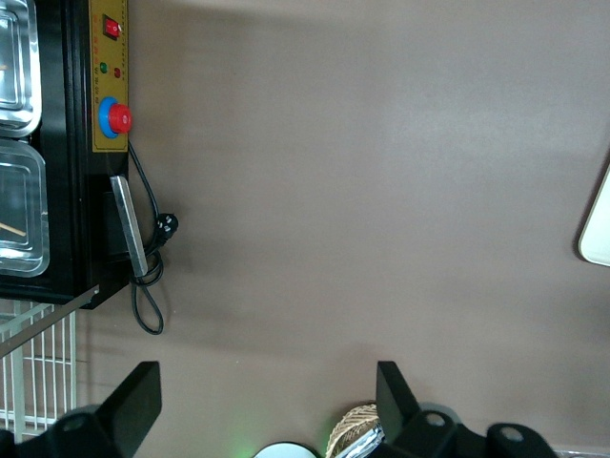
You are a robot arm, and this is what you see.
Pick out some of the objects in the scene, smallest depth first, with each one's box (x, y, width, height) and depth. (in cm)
black machine: [0, 0, 132, 308]; 45.3 cm
clear plastic container: [0, 139, 50, 139]; 47.7 cm
wicker basket: [326, 404, 53, 54]; 64.6 cm
white wire basket: [0, 300, 76, 143]; 69.6 cm

